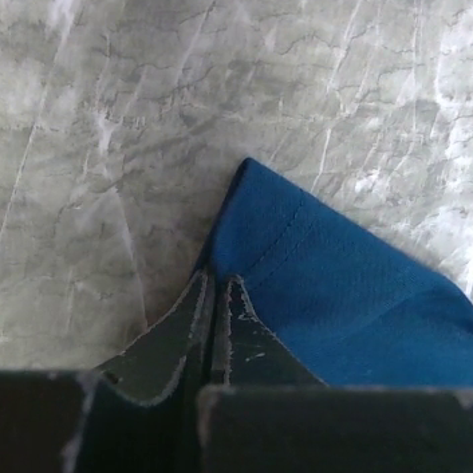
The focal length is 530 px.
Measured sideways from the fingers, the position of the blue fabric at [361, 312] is 5 cm to the right.
